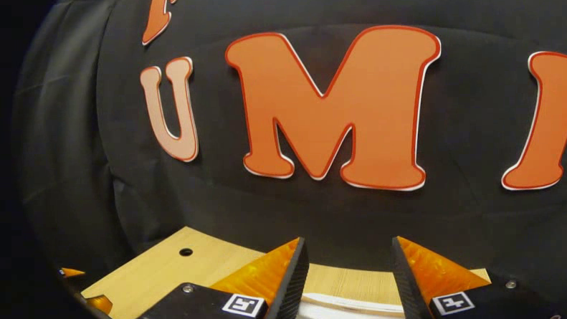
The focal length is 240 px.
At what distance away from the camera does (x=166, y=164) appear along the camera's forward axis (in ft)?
2.259

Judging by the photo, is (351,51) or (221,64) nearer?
(351,51)

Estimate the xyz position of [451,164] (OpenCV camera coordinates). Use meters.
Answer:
(0.262, 0.014, 0.293)

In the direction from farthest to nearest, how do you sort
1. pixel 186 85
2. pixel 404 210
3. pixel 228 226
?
pixel 228 226
pixel 186 85
pixel 404 210

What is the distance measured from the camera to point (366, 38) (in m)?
0.260

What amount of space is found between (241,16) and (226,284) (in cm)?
42.6

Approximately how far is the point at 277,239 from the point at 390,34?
0.596m

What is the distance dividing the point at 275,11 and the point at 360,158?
1.026ft

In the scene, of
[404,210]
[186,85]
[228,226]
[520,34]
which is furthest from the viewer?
[228,226]

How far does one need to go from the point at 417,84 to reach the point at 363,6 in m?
0.153

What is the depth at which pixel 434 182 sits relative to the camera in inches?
12.62

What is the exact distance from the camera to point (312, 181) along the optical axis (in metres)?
0.423

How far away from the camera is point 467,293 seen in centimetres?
5.1

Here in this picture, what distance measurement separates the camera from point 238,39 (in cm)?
35.1

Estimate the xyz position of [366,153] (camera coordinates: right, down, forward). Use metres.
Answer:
(0.129, -0.011, 0.341)

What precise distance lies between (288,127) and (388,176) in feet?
0.627

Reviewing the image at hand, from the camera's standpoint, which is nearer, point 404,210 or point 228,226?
point 404,210

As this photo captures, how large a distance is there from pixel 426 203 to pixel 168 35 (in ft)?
2.338

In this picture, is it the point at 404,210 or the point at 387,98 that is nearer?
the point at 387,98

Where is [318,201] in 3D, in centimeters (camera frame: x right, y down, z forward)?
(6.7, 9.4, 44.6)

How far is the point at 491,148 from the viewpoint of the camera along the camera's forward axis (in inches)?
9.72

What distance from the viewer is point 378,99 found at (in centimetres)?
29.2

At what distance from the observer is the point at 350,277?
1.830 ft
